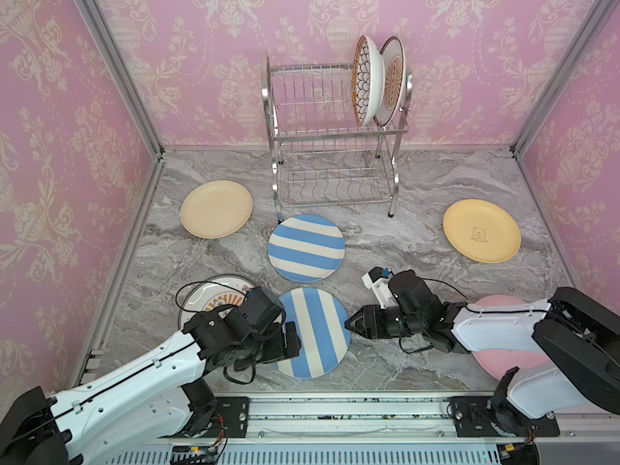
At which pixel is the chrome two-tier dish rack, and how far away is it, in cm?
(321, 154), 121.9 cm
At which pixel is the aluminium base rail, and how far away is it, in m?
(357, 436), 0.738 m
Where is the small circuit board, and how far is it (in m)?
(182, 455), 0.747 m
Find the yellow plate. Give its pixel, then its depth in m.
(479, 230), 1.032 m
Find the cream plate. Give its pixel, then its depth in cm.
(210, 211), 107.1 cm
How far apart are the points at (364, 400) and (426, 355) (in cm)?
16.5
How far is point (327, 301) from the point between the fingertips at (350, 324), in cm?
8.3
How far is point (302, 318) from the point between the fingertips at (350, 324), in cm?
11.5
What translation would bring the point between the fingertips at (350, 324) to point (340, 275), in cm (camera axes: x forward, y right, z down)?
9.5, -1.7, -9.0
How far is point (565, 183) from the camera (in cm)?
105.2
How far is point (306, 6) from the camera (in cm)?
91.7
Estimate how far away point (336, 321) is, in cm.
87.1
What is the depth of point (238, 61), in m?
1.033
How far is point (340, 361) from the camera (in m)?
0.816
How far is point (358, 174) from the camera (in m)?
1.181
